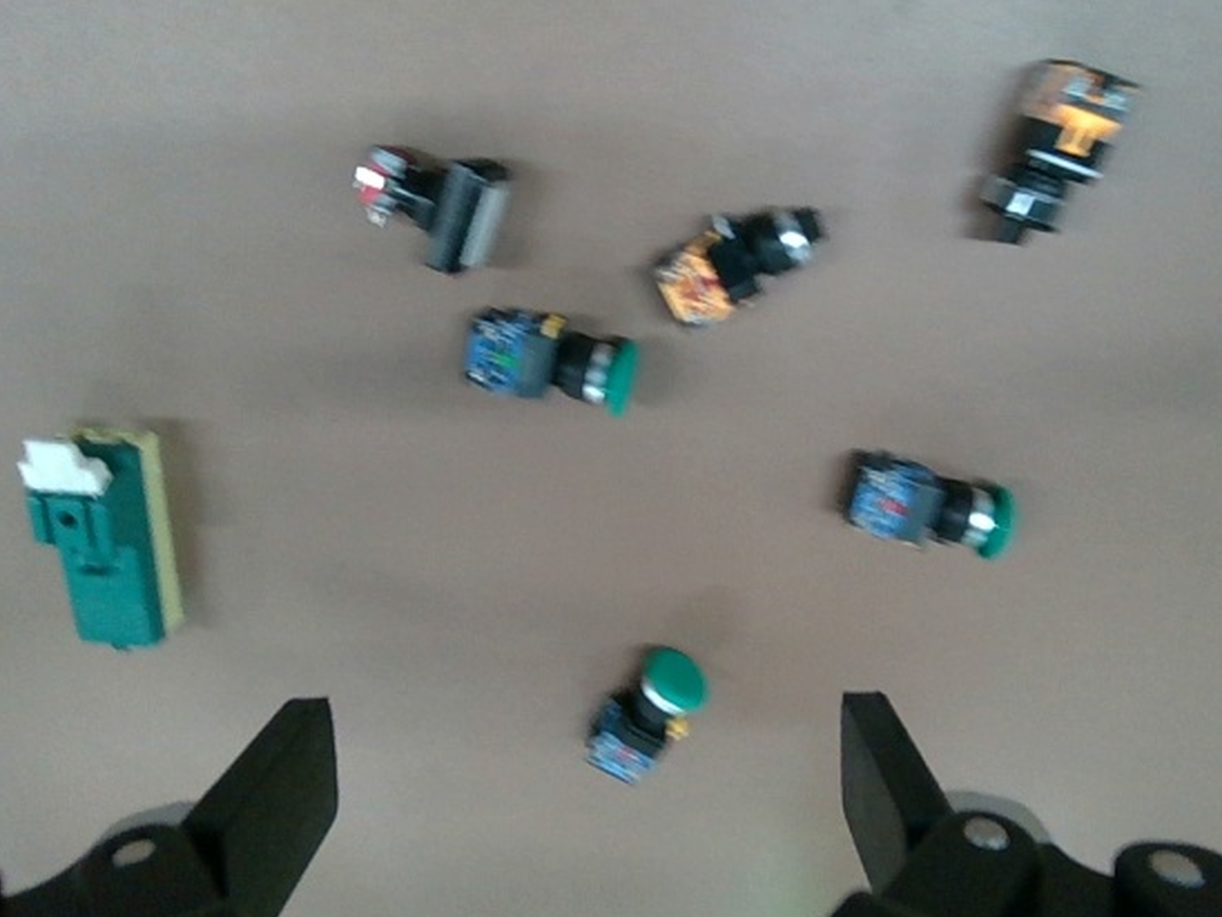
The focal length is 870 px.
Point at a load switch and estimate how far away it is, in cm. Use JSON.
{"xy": [94, 536], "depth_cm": 43.1}
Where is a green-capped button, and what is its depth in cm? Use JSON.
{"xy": [647, 715], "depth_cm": 47.6}
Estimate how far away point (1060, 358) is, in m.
0.418
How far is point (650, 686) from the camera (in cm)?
46.8
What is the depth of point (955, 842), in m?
0.102
